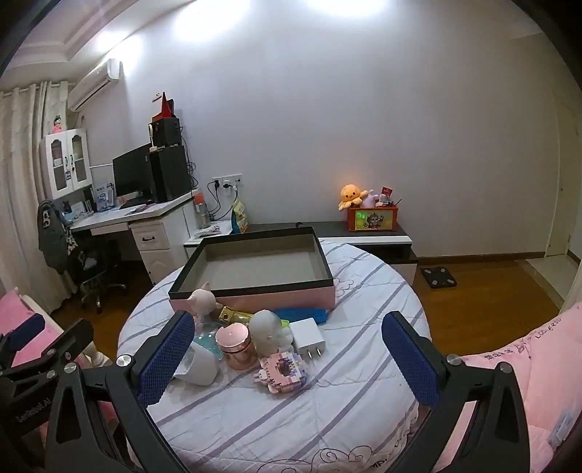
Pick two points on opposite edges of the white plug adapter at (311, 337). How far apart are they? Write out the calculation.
True span ≈ 4.1 cm
Edge pixels: (292, 342), (322, 335)
Span in the image = √((322 - 292)² + (342 - 335)²) = 31 px
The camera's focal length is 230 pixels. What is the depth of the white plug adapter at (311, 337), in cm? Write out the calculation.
Distance from the camera = focal length · true span / span in the image = 230 · 4.1 / 31 = 30.4 cm
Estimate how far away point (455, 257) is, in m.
1.543
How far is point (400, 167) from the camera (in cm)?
134.6
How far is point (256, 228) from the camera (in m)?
1.584
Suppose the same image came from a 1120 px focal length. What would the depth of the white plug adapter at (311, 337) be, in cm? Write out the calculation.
Distance from the camera = focal length · true span / span in the image = 1120 · 4.1 / 31 = 148.1 cm
